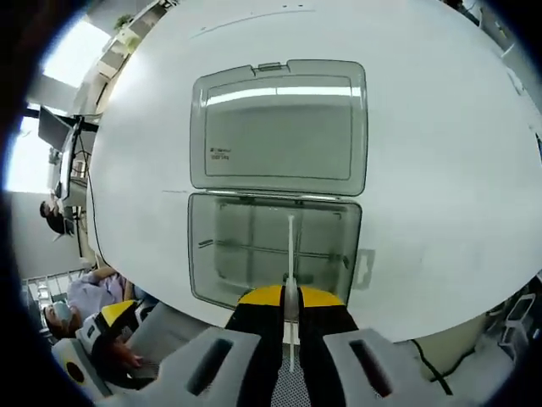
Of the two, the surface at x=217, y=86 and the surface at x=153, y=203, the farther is the surface at x=153, y=203.
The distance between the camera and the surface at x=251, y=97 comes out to 139 millimetres.
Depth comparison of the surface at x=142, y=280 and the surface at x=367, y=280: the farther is the surface at x=142, y=280.
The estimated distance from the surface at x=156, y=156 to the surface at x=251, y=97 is 208 millimetres.
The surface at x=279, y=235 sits 193 millimetres from the camera.
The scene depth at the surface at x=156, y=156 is 234 millimetres.
